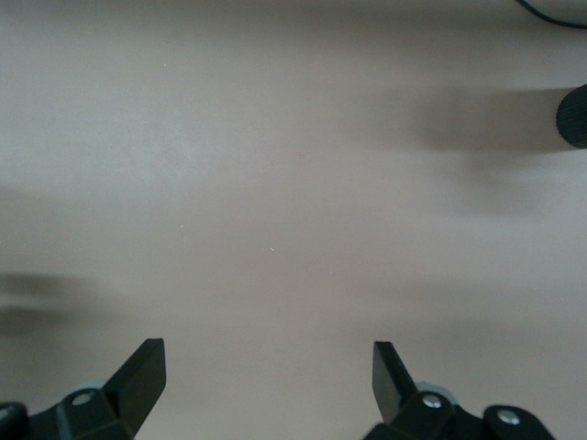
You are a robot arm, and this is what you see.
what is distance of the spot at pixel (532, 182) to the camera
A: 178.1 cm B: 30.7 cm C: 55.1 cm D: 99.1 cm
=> C
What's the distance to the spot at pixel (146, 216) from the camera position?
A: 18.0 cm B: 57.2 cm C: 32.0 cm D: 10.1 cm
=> B
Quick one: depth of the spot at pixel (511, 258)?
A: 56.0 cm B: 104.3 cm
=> A
